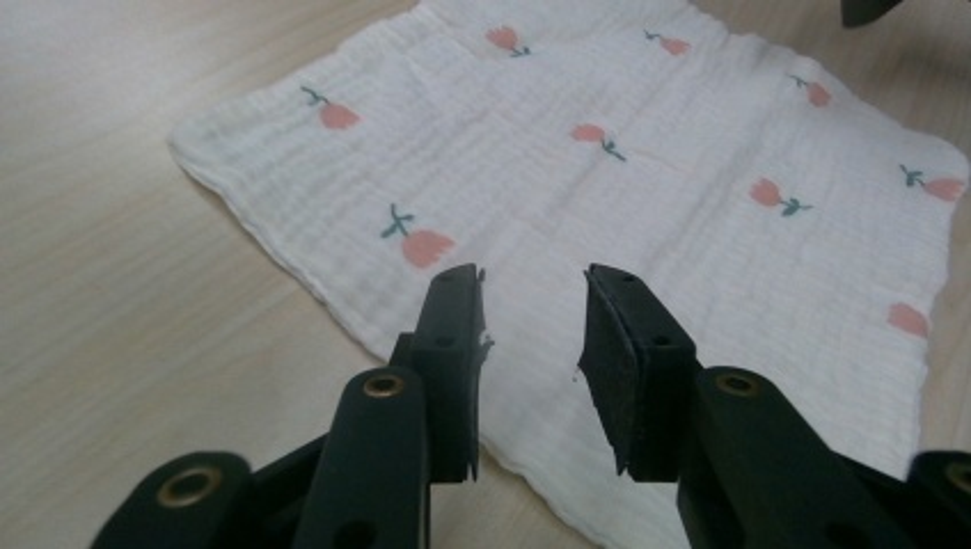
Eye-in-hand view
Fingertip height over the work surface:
5.2 centimeters
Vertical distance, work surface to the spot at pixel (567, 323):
0.0 centimeters
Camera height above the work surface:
15.0 centimeters
